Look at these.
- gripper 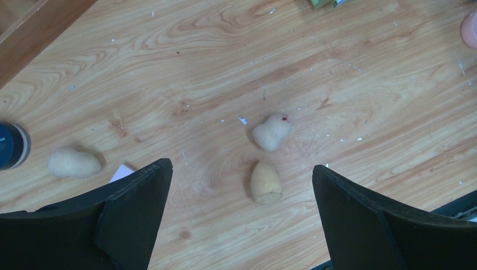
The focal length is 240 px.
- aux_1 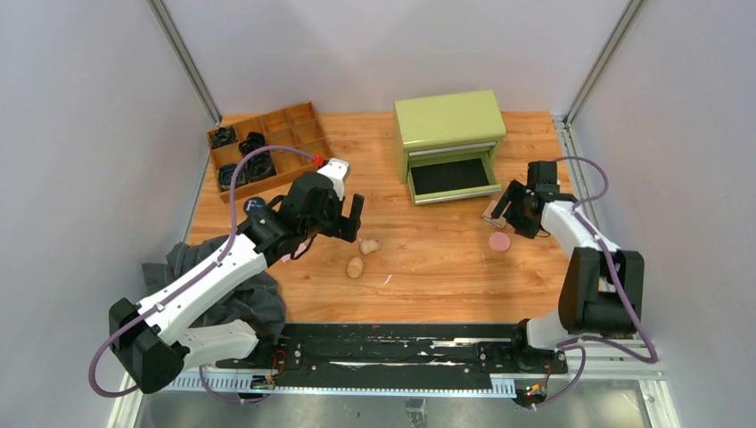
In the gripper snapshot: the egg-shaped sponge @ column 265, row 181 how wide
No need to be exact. Looks like 4 centimeters.
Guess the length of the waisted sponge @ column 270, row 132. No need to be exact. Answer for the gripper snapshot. Probably 5 centimeters.
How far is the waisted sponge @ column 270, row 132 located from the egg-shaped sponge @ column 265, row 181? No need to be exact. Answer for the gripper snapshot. That's roughly 6 centimeters.
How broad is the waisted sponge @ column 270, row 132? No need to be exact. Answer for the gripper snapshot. Around 3 centimeters across.
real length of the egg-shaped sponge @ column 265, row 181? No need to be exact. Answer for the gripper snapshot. I'd guess 5 centimeters.
